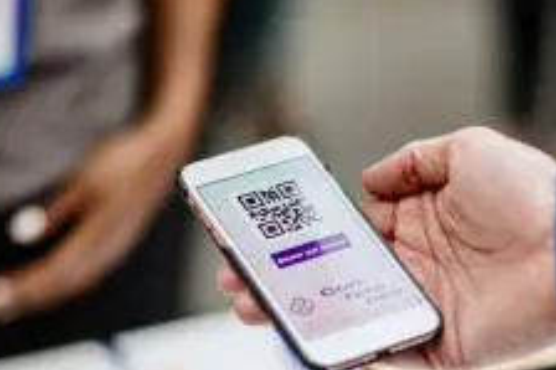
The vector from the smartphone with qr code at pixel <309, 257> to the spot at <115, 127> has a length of 0.6 meters.
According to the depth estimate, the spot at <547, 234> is 1.3 meters from the camera.
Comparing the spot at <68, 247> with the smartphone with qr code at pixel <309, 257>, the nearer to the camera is the smartphone with qr code at pixel <309, 257>.
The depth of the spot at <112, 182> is 1.8 meters.
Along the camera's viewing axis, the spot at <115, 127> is 1.8 meters out.
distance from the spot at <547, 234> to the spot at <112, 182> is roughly 0.6 meters
